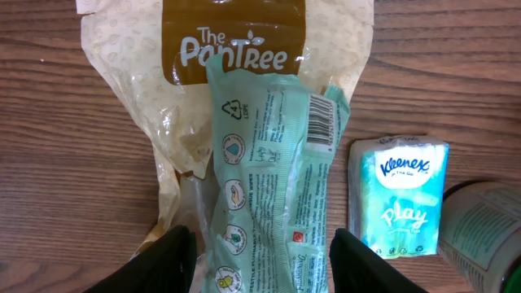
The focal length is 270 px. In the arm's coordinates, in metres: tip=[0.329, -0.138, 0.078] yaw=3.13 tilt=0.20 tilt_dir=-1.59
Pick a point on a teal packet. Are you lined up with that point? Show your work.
Teal packet: pixel (279, 123)
Going straight down, the gripper lands at: (259, 209)
Gap right in the picture ≈ 0.009 m
Gap up in the picture ≈ 0.036 m
Picture right, in the arm's axes = (cos(yaw), sin(yaw)) = (cos(3.13), sin(3.13)) = (-1.000, 0.012)
Picture up, in the arm's axes = (-sin(yaw), cos(yaw)) = (-0.012, -1.000)
Move = gap right × picture right + gap up × picture up = 0.009 × (-1.000, 0.012) + 0.036 × (-0.012, -1.000) = (-0.009, -0.036) m
Target = tip + move = (0.329, -0.138) + (-0.009, -0.036) = (0.320, -0.174) m
Distance to move = √((-0.009)² + (-0.036)²) = 0.037 m
Lined up (within 0.02 m)? 0.037 ≥ 0.02, so no
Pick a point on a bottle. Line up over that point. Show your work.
Bottle: pixel (480, 226)
Going straight down, the gripper lands at: (259, 209)
Gap right in the picture ≈ 0.126 m
Gap up in the picture ≈ -0.025 m
Picture right, in the arm's axes = (cos(yaw), sin(yaw)) = (cos(3.13), sin(3.13)) = (-1.000, 0.012)
Picture up, in the arm's axes = (-sin(yaw), cos(yaw)) = (-0.012, -1.000)
Move = gap right × picture right + gap up × picture up = 0.126 × (-1.000, 0.012) + (-0.025) × (-0.012, -1.000) = (-0.126, 0.027) m
Target = tip + move = (0.329, -0.138) + (-0.126, 0.027) = (0.203, -0.111) m
Distance to move = √((-0.126)² + 0.027²) = 0.129 m
Lined up to begin with (within 0.02 m)? 0.129 ≥ 0.02, so no
